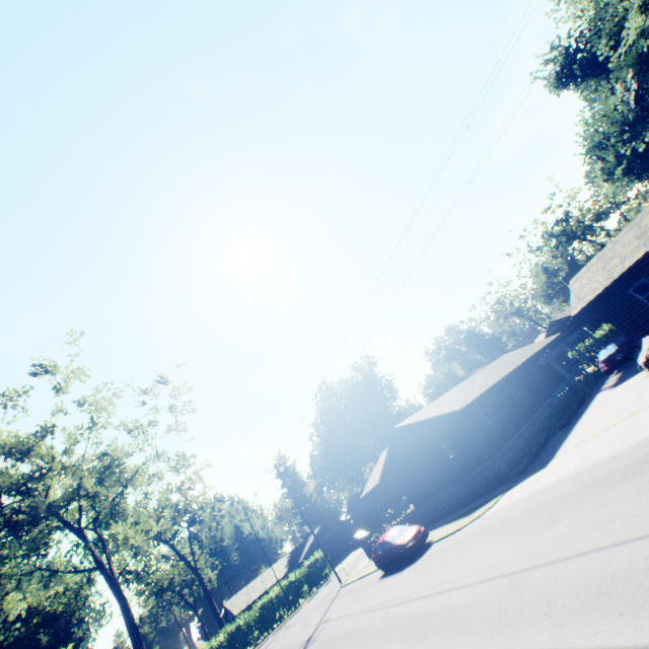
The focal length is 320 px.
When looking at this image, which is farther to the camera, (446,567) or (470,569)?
(446,567)

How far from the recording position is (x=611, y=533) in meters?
7.39

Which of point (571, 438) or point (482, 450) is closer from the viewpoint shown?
point (571, 438)

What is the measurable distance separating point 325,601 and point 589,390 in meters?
26.9

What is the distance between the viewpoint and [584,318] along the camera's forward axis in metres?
21.8

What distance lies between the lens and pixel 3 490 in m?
18.5

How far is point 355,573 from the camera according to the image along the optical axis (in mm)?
28172

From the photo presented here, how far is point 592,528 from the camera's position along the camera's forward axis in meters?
8.12

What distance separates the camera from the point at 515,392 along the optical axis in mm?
28969

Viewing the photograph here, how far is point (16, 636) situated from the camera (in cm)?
4381

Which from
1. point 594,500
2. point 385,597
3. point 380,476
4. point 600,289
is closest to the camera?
point 594,500

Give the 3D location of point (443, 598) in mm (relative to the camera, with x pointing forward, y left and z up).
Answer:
(10883, -3996, -9199)

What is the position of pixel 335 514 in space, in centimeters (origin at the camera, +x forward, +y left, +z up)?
(7075, -232, -4146)

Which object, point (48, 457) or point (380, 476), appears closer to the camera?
point (48, 457)

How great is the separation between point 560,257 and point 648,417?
62.1 metres

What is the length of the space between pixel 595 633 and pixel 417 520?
68.3 feet

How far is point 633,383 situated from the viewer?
17250mm

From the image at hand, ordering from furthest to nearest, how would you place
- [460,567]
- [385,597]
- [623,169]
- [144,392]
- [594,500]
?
[623,169] > [144,392] > [385,597] > [460,567] > [594,500]

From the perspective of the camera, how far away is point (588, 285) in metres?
22.1

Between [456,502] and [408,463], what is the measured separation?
6519 millimetres

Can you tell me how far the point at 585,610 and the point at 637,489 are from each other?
13.0 feet

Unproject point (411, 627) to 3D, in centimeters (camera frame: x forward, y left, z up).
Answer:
(1080, -288, -1007)

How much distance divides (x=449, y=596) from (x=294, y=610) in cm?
3481
